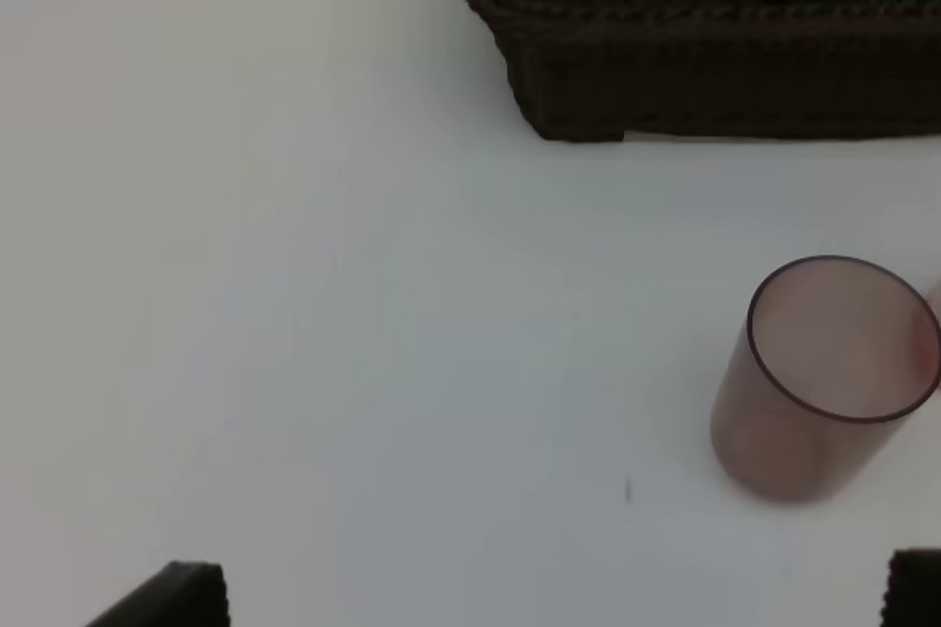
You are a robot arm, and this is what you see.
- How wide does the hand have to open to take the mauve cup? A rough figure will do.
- Around 7 cm.
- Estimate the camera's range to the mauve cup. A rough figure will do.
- Around 41 cm.
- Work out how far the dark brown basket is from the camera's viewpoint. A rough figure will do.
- Around 45 cm.
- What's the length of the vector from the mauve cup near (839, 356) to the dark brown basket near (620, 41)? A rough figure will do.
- Around 17 cm.
